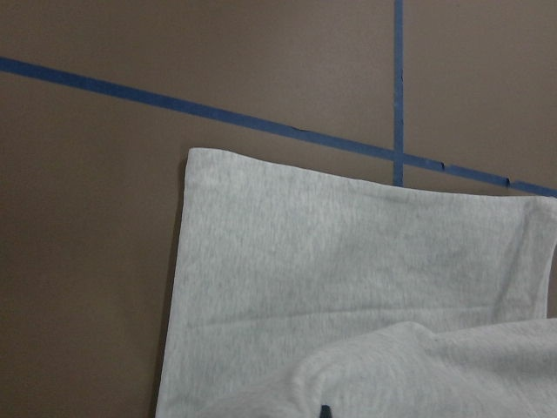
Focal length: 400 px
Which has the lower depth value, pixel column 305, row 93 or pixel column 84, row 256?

Pixel column 84, row 256

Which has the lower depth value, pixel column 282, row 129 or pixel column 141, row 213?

Pixel column 141, row 213

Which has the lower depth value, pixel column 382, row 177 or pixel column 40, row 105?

Pixel column 40, row 105

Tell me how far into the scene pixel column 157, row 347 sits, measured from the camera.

26.9 cm

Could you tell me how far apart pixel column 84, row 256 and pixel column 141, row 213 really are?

4.5 cm

